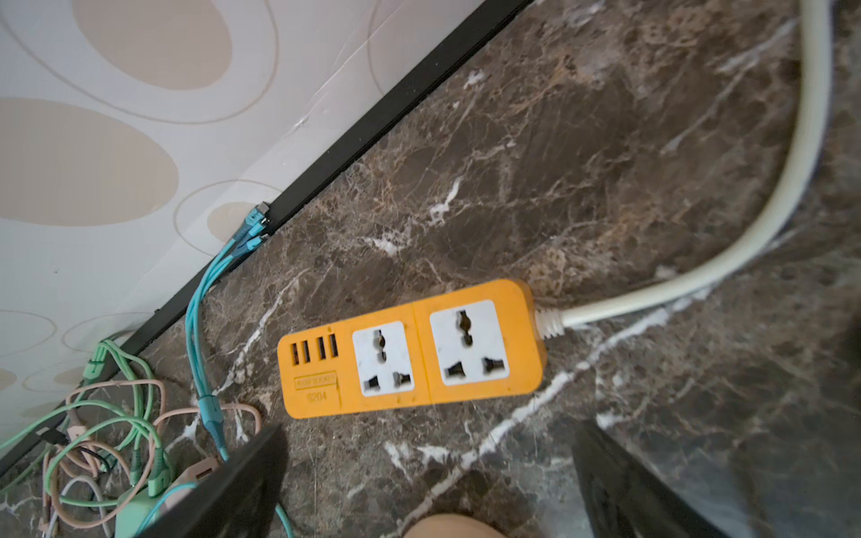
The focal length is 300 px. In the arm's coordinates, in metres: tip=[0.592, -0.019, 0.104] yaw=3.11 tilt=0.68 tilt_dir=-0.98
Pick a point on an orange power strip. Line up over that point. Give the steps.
Orange power strip: at (455, 346)
Spot straight below the gripper: (476, 386)
Gap right in the picture ≈ -0.011 m
Gap up in the picture ≈ 0.017 m
Picture right, in the arm's axes = (cos(yaw), sin(yaw)) = (cos(3.11), sin(3.11)) = (-1.000, 0.032)
Picture up, in the arm's axes = (-sin(yaw), cos(yaw)) = (-0.032, -1.000)
Move = gap right × picture right + gap up × picture up = -0.011 × (-1.000, 0.032) + 0.017 × (-0.032, -1.000) = (0.010, -0.017) m
Goal = tip + move = (0.592, -0.019) + (0.010, -0.017) = (0.602, -0.036) m
Distance to move = √(0.010² + (-0.017)²) = 0.01972 m
Lined up to begin with (within 0.02 m)? 0.01972 < 0.02, so yes
